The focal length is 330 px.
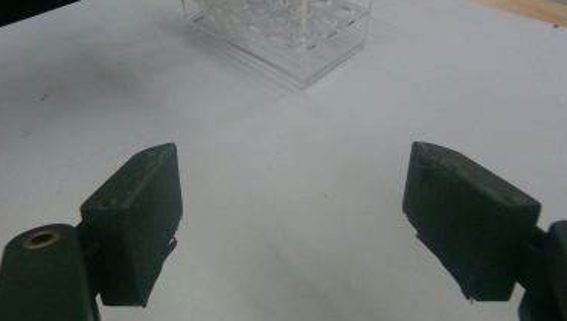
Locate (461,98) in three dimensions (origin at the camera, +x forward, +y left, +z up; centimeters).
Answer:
(24.8, -12.9, 4.6)

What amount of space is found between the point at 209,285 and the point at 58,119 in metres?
0.179

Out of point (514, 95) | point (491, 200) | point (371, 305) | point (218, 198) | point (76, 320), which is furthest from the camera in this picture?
point (514, 95)

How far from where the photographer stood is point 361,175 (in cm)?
20.2

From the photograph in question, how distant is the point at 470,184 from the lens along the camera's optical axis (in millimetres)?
77

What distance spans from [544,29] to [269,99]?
0.844 feet

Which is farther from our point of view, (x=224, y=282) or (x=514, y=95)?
(x=514, y=95)

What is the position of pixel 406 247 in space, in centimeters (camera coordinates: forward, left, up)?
(17.2, -6.3, -4.5)

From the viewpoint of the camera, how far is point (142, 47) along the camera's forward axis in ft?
0.989

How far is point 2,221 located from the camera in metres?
0.183

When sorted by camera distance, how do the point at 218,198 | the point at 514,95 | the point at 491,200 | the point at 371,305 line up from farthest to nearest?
the point at 514,95 > the point at 218,198 > the point at 371,305 > the point at 491,200

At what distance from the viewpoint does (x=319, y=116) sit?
23.7cm

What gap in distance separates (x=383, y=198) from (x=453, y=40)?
0.623ft

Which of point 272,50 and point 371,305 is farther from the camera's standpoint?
point 272,50

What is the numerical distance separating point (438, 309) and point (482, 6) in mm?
311

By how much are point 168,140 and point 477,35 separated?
0.917ft

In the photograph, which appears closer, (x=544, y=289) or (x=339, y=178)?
(x=544, y=289)

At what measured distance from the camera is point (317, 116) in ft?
0.777

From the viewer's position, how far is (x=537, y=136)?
0.726 feet

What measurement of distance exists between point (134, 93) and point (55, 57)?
10.6 centimetres

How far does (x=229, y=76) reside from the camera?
0.270m

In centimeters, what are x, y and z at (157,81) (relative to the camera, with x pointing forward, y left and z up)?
(26.8, 10.3, 6.5)

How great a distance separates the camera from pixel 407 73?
26.7 centimetres
